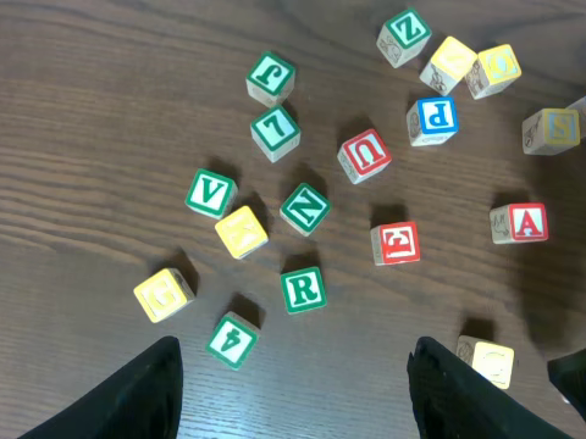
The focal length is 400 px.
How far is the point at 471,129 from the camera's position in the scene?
348mm

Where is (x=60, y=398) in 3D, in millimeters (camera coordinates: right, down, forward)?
(-183, 141, 309)

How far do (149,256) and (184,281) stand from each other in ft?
0.121

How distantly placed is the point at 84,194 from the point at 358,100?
0.247 meters

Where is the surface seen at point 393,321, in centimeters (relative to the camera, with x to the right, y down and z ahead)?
(8.2, 8.3, 32.4)

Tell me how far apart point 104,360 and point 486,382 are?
1.037 ft

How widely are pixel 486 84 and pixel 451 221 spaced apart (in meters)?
0.117

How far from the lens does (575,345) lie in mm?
325

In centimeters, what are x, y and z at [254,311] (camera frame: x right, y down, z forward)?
(-3.1, 7.5, 32.2)

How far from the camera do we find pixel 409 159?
343mm

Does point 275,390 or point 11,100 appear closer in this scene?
point 275,390

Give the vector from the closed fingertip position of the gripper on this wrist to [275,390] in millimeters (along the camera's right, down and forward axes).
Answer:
(-13, 102, 219)

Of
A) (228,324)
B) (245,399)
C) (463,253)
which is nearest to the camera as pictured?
(228,324)

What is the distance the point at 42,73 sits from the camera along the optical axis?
1.133ft

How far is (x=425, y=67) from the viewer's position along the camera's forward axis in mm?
355

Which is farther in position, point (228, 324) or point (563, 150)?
point (563, 150)

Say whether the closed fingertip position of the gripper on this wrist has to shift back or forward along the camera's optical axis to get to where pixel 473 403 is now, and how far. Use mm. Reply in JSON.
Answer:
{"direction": "back", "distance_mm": 31}

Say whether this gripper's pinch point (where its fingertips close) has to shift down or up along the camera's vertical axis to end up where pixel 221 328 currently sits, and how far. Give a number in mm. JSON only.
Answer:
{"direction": "down", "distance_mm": 46}

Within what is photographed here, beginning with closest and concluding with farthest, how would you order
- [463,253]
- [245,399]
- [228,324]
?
1. [228,324]
2. [245,399]
3. [463,253]

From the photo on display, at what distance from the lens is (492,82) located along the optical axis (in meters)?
0.322

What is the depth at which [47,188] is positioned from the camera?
1.088 feet

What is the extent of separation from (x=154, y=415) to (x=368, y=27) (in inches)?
14.37

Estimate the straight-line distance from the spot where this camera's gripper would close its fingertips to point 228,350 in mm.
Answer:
208

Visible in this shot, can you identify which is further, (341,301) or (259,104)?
(259,104)

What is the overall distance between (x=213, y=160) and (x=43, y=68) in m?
0.173

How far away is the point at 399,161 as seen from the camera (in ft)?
1.123

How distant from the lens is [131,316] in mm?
319
